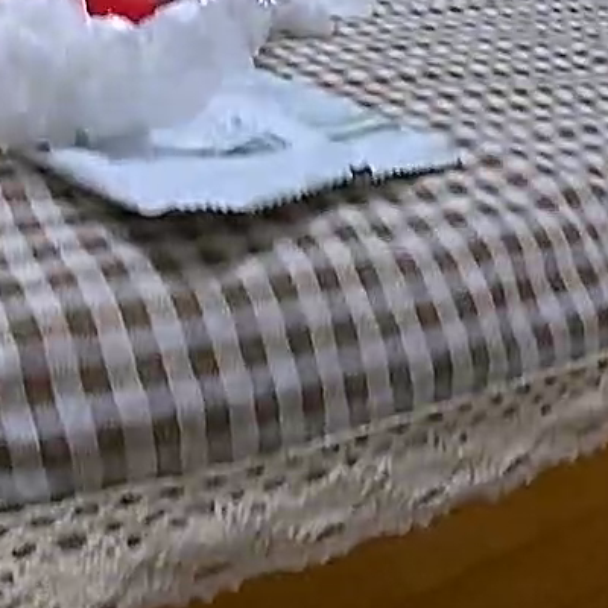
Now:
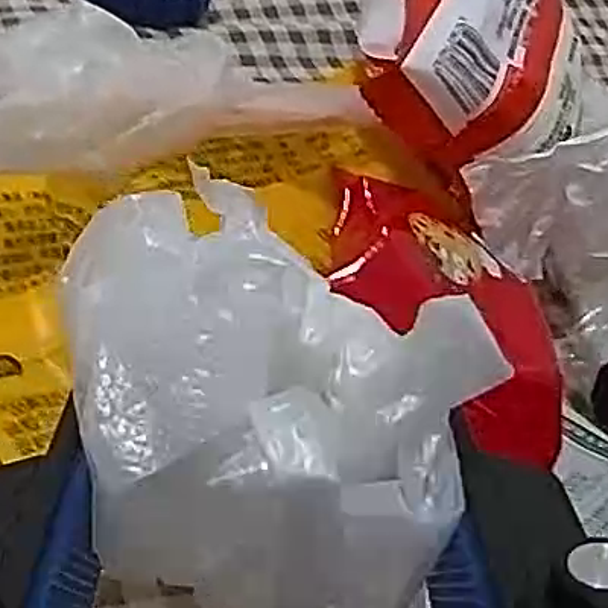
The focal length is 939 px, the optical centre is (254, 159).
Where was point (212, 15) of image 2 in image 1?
out of view
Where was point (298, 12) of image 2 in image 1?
out of view
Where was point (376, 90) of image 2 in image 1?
out of view
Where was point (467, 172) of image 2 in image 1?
out of view
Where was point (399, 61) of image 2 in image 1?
out of view
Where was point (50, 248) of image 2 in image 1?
out of view
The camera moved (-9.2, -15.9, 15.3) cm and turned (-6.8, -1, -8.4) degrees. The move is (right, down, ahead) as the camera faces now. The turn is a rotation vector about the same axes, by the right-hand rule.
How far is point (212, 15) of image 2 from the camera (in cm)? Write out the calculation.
Match in image 1: out of view, so can't triangulate
Depth ≈ 37.7 cm
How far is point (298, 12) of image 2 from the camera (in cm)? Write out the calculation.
Match in image 1: out of view, so can't triangulate
Depth ≈ 39.7 cm
